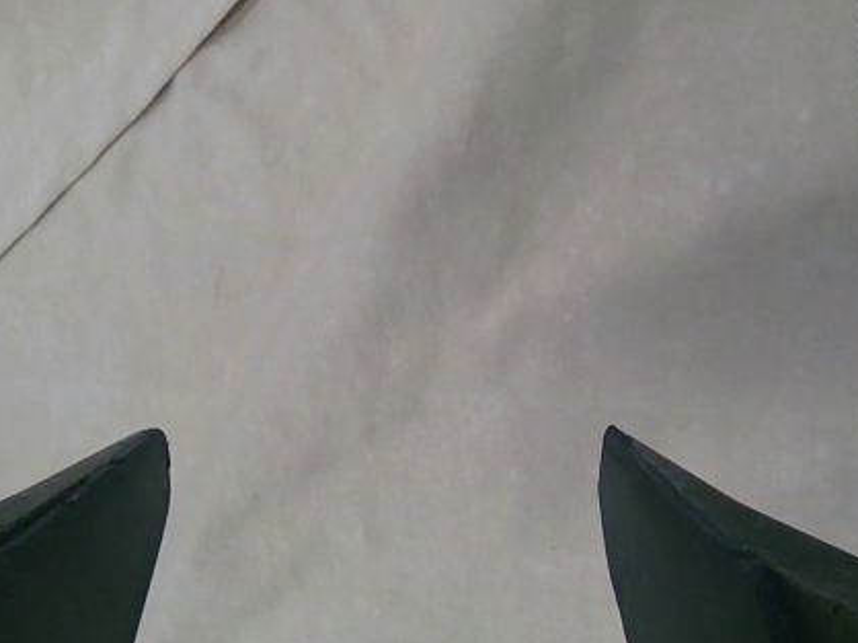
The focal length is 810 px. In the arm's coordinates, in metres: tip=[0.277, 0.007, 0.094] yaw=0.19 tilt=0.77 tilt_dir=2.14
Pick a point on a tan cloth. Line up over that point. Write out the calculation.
Tan cloth: at (536, 155)
Where the gripper would land: (494, 369)
Offset right in the picture ≈ 0.010 m
Offset up in the picture ≈ 0.059 m
Picture right, in the arm's axes = (cos(yaw), sin(yaw)) = (cos(0.19), sin(0.19)) = (0.982, 0.189)
Picture up, in the arm's axes = (-sin(yaw), cos(yaw)) = (-0.189, 0.982)
Move = offset right × picture right + offset up × picture up = 0.010 × (0.982, 0.189) + 0.059 × (-0.189, 0.982) = (-0.001, 0.060) m
Goal = tip + move = (0.277, 0.007) + (-0.001, 0.060) = (0.276, 0.067) m
Distance to move = √((-0.001)² + 0.060²) = 0.060 m
Lined up before moving (within 0.02 m)? 0.060 ≥ 0.02, so no
